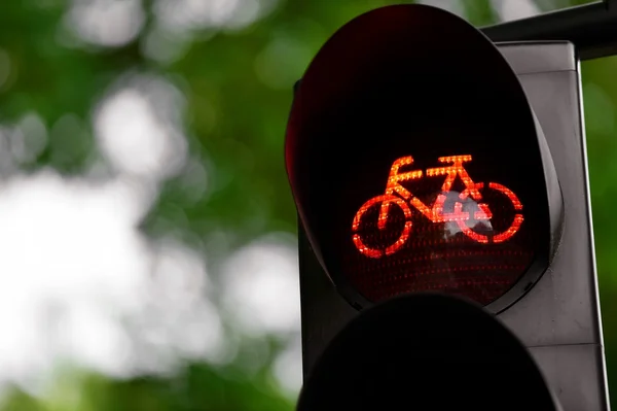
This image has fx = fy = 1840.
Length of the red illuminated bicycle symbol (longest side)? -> 0.15 m
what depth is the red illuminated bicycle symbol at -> 1.71 m
